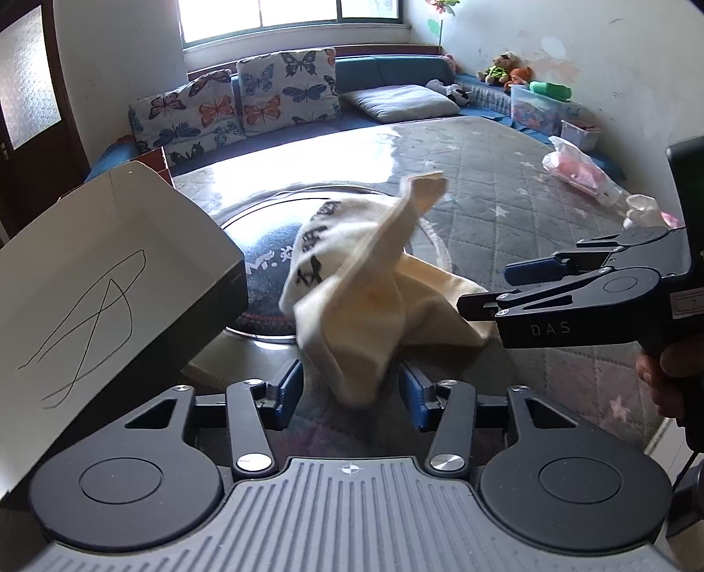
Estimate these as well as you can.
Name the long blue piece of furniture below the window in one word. Sofa
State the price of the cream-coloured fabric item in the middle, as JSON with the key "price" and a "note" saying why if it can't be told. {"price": null, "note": "The price can't be told from the photo."}
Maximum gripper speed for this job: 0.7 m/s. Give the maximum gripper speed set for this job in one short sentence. The maximum gripper speed is 0.7 m/s.
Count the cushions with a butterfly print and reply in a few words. Two cushions
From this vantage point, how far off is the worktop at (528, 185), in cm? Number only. 43.4
